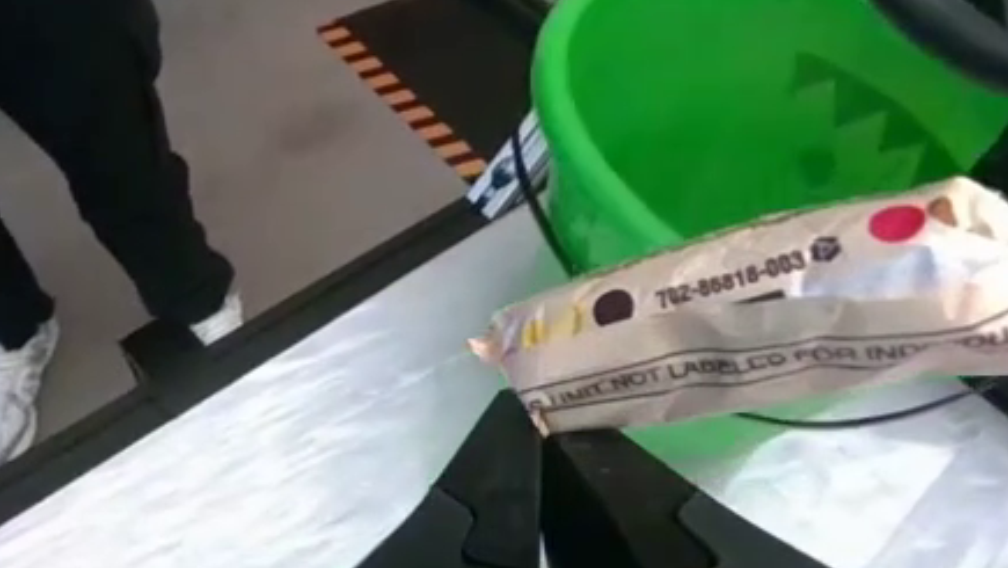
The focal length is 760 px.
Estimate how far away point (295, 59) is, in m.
1.68
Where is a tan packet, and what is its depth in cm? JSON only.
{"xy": [809, 304], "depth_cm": 8.5}
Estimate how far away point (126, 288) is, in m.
1.24
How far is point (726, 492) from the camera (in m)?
0.29
